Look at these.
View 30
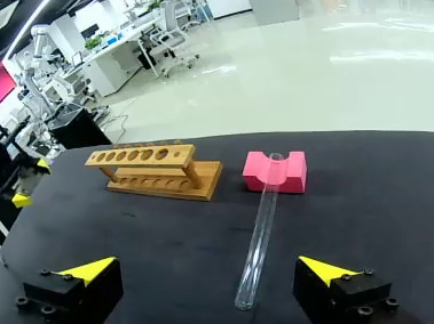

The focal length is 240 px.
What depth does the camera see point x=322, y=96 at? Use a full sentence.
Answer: From the viewpoint of this photo, point x=322, y=96 is 5.8 ft away.
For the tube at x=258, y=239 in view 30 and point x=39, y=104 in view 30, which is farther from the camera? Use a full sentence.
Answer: Looking at the tube at x=258, y=239 in view 30 and point x=39, y=104 in view 30, the one further back is point x=39, y=104 in view 30.
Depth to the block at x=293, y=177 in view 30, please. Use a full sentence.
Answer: From the lens, the block at x=293, y=177 in view 30 is about 0.9 ft away.
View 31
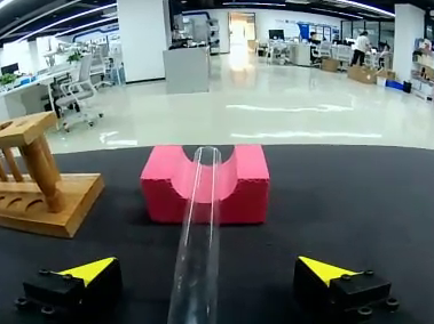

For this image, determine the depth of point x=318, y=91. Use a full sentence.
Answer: The estimated depth of point x=318, y=91 from the camera is 12.0 ft.
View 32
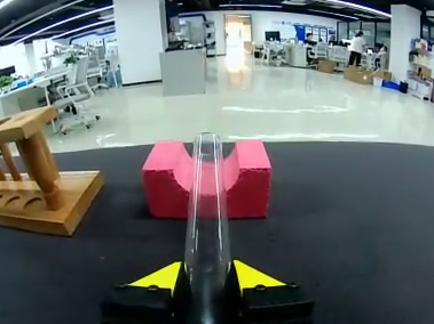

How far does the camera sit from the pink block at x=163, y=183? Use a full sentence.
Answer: In this image, the depth of the pink block at x=163, y=183 is roughly 0.5 ft.
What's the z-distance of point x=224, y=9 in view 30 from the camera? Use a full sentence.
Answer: The distance from the camera to point x=224, y=9 in view 30 is 14.3 ft.
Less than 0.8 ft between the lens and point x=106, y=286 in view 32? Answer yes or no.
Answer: yes
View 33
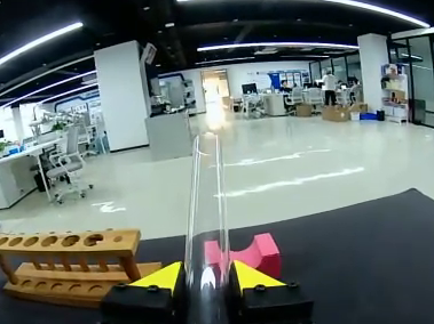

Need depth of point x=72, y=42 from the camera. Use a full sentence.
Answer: Along the camera's viewing axis, point x=72, y=42 is 12.3 ft out.
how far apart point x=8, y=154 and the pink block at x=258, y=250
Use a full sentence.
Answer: The actual distance between point x=8, y=154 and the pink block at x=258, y=250 is close to 14.0 ft.
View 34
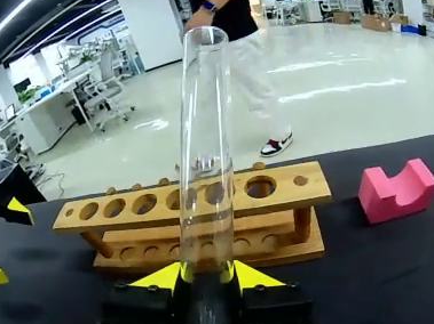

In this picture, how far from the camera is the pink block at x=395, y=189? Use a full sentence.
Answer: The range from the camera to the pink block at x=395, y=189 is 0.6 ft.
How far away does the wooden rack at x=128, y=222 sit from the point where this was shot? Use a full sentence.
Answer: The wooden rack at x=128, y=222 lies at roughly 0.6 ft from the camera.
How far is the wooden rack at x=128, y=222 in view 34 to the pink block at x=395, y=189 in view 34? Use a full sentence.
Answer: The wooden rack at x=128, y=222 in view 34 and the pink block at x=395, y=189 in view 34 are 0.8 ft apart.
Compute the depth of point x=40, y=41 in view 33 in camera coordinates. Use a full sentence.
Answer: From the lens, point x=40, y=41 in view 33 is about 9.6 ft away.
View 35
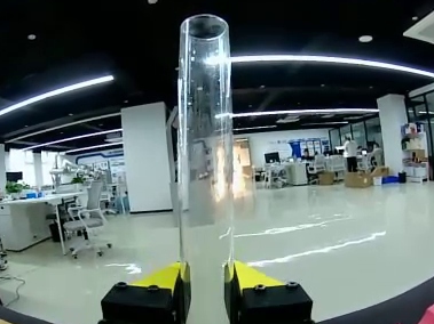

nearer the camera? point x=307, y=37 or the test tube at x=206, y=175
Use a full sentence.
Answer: Comparing how far point x=307, y=37 and the test tube at x=206, y=175 are from the camera, the nearer is the test tube at x=206, y=175.
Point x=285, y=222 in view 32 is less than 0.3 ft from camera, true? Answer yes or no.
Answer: no
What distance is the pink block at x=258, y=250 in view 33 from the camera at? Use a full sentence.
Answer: Along the camera's viewing axis, the pink block at x=258, y=250 in view 33 is 0.8 ft out.
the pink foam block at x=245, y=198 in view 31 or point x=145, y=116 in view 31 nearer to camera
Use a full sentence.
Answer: From the camera's viewpoint, the closer of the pink foam block at x=245, y=198 in view 31 and point x=145, y=116 in view 31 is the pink foam block at x=245, y=198 in view 31.
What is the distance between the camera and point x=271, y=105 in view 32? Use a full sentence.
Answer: The depth of point x=271, y=105 in view 32 is 10.3 ft.
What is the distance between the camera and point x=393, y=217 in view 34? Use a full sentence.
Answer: Relative to the camera, point x=393, y=217 in view 34 sits at a depth of 0.6 ft.
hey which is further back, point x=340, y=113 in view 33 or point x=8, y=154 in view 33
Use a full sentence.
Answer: Between point x=340, y=113 in view 33 and point x=8, y=154 in view 33, the more distant from the lens is point x=340, y=113 in view 33.
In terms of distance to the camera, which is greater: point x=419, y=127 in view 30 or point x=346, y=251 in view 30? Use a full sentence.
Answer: Comparing point x=346, y=251 in view 30 and point x=419, y=127 in view 30, the more distant object is point x=419, y=127 in view 30.
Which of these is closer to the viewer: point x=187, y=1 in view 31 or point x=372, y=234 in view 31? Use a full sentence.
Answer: Between point x=187, y=1 in view 31 and point x=372, y=234 in view 31, the lens is nearest to point x=372, y=234 in view 31.
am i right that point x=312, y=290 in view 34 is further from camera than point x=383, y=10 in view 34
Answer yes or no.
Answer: no
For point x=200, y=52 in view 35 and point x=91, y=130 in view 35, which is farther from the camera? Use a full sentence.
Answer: Checking point x=200, y=52 in view 35 against point x=91, y=130 in view 35, the farther from the camera turns out to be point x=91, y=130 in view 35.
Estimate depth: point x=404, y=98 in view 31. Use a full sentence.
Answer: Point x=404, y=98 in view 31 has a depth from the camera of 12.4 ft.
